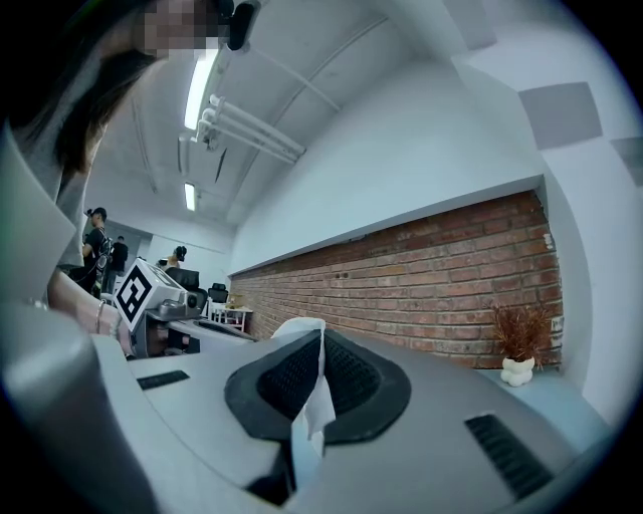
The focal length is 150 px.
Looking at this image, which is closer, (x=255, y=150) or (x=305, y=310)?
(x=305, y=310)

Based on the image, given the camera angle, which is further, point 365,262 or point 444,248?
point 365,262

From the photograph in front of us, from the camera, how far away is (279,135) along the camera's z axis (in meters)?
1.506

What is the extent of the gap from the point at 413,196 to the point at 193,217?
526.3cm

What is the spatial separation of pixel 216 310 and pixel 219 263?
236.5 cm

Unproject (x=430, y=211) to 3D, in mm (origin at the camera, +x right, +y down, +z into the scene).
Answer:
(472, -196, 578)

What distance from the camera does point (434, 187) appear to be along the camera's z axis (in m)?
0.532

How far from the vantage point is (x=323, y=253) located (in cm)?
120.0

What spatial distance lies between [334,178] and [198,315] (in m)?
1.177

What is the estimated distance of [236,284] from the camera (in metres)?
3.390

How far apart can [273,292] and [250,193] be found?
2410 millimetres

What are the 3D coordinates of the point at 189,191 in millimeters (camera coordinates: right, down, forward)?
(-2943, -1407, 2525)

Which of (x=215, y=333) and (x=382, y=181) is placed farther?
(x=382, y=181)

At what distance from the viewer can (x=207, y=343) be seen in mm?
119

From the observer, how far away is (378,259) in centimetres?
82.5

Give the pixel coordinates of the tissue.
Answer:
(313, 397)

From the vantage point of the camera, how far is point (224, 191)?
2.909 m

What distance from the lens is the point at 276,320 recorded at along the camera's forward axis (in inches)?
59.77
